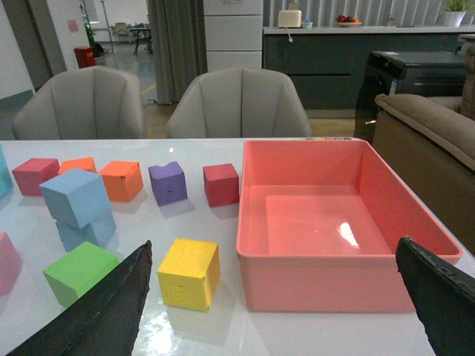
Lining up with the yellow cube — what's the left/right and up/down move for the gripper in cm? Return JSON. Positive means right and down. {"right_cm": -6.6, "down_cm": 19.8}
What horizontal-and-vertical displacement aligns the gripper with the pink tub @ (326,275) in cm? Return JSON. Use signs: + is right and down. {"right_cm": 9.1, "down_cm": 18.6}
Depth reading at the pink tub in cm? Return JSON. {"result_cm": 32.9}
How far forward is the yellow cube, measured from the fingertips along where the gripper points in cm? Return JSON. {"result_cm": 16.9}
